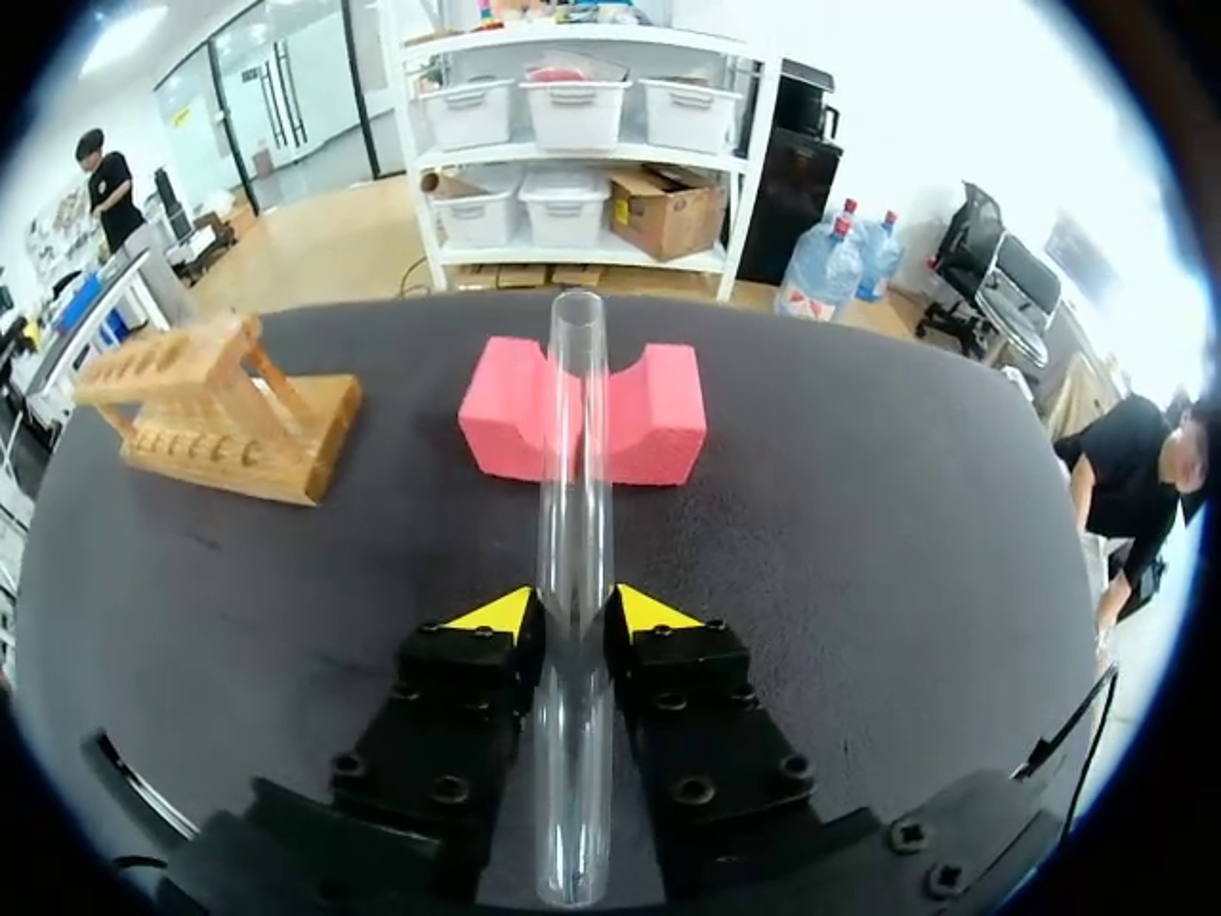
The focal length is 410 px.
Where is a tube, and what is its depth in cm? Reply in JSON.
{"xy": [575, 707], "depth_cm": 9.0}
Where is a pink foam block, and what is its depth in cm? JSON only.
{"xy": [659, 428], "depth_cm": 13.4}
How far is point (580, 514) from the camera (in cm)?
11.4
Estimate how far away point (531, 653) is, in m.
0.09
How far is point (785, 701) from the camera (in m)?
0.11
